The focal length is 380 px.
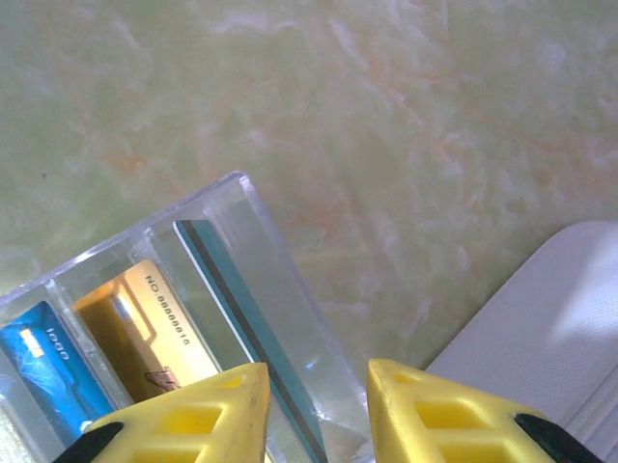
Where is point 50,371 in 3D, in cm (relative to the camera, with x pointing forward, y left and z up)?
(12.1, 8.5, -4.6)

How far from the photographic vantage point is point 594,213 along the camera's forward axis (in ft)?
0.728

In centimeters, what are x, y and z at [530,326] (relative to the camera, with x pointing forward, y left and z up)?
(16.5, -9.7, -4.2)

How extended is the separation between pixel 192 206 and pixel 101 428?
0.115 m

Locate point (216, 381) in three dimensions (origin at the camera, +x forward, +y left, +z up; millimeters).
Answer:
(79, 20, -32)

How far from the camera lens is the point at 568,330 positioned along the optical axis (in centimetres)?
15.0

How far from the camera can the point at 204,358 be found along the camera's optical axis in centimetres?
11.7

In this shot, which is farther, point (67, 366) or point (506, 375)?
point (506, 375)

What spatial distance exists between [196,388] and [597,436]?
0.122m

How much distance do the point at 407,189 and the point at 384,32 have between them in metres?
0.083

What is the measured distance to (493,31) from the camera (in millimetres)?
210

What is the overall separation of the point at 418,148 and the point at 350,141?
3.8 cm

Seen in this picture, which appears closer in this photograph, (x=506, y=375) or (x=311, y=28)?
(x=506, y=375)

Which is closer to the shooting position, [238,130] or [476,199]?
[238,130]

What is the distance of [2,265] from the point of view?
0.153 meters

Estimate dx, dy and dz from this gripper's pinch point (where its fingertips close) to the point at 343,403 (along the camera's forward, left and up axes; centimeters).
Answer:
(9.0, -1.4, -4.8)

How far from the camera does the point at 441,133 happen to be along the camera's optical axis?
0.201m

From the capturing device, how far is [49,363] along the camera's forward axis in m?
0.121

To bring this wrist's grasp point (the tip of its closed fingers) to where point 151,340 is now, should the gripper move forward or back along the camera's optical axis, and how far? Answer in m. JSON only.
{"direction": "forward", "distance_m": 0.028}

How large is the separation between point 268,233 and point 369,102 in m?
0.085

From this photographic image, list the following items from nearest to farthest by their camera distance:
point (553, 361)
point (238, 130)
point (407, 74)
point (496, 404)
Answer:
point (496, 404) < point (553, 361) < point (238, 130) < point (407, 74)

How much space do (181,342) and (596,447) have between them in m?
0.130

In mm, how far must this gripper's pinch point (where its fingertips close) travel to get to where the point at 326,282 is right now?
92

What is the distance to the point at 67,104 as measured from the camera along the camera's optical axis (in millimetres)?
161

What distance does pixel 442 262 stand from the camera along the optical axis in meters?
0.199

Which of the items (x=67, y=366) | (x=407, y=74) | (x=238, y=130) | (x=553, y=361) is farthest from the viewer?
(x=407, y=74)

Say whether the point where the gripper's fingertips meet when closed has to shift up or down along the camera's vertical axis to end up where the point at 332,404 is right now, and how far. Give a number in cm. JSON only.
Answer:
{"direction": "down", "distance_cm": 4.7}
